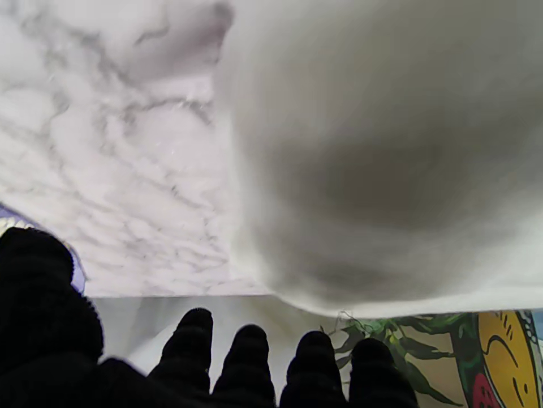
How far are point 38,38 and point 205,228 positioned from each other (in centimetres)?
19.8

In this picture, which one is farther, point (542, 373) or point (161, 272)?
point (542, 373)

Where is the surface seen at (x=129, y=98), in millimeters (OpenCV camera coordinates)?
(-71, -52, 149)

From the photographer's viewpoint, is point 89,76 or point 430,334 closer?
point 89,76

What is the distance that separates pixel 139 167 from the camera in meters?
0.20

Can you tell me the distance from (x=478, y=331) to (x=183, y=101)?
31.50 inches

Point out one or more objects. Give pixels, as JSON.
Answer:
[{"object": "pillow", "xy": [410, 170]}]

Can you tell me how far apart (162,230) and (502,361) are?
2.489ft

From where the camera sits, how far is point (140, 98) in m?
0.15

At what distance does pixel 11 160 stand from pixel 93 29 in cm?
12.7

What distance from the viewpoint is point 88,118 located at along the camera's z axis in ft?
0.52

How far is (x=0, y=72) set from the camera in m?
0.13

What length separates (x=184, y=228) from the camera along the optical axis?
0.29 metres

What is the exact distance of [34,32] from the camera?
116mm

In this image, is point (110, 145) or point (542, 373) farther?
point (542, 373)

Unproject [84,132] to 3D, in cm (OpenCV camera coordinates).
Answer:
(-10.7, -4.1, 16.8)

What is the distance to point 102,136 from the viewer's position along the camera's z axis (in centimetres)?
17.2

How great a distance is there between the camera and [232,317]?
2.444 feet
